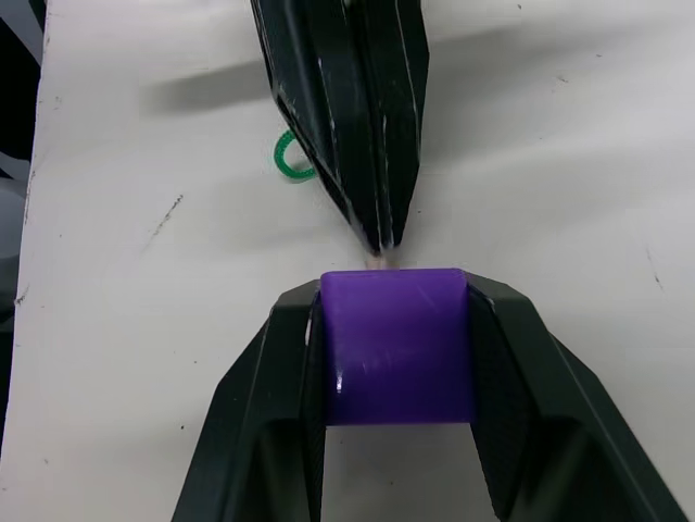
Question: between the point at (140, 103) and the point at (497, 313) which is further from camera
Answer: The point at (140, 103)

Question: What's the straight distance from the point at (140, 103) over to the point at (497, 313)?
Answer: 5.3 inches

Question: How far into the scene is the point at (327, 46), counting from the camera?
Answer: 3.3 inches

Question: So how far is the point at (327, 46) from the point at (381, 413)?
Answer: 2.8 inches

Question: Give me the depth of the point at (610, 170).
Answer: 4.8 inches

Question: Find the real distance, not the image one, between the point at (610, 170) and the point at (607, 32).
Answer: 2.2 inches

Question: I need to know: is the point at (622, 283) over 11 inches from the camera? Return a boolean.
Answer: False

